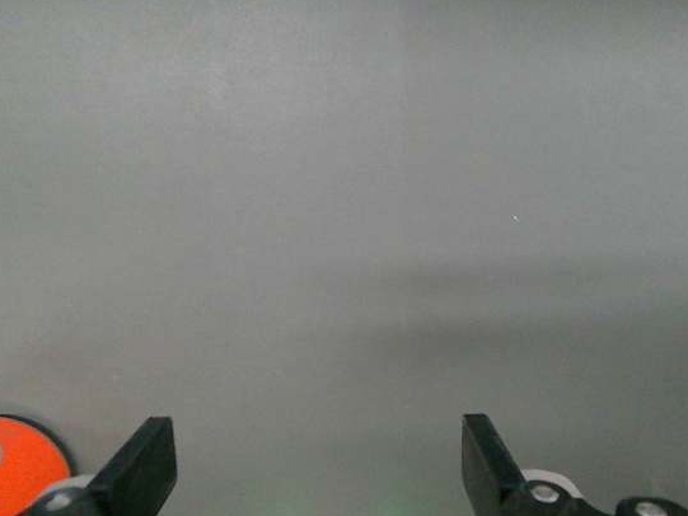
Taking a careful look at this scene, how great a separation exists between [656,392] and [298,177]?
550 mm

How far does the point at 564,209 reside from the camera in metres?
0.594

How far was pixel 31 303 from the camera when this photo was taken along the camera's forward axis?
0.618 metres

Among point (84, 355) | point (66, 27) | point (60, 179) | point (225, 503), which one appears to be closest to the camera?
point (66, 27)

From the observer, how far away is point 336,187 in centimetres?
58.7

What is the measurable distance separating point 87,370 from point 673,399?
2.549ft

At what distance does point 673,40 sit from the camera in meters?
0.551

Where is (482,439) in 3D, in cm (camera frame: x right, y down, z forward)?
(3.7, 4.8, 12.9)

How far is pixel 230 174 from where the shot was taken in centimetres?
58.4

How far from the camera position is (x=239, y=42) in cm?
55.1

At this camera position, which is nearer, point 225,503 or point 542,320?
point 542,320

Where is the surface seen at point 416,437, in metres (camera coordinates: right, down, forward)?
(0.098, 0.243, 0.662)

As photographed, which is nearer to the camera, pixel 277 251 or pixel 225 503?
pixel 277 251

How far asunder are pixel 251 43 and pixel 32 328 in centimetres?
44.6

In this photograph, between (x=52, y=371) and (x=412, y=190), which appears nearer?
(x=412, y=190)

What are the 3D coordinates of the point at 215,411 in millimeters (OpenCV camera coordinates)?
(-170, 203, 652)

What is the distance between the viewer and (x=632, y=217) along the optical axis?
59.6 cm

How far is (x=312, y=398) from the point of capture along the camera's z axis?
2.127 feet

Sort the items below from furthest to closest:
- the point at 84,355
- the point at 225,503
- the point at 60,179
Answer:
the point at 225,503, the point at 84,355, the point at 60,179

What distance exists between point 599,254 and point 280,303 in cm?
40.3

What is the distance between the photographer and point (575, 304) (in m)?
0.620

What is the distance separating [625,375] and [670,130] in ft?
1.033

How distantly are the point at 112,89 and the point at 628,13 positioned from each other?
0.589 meters
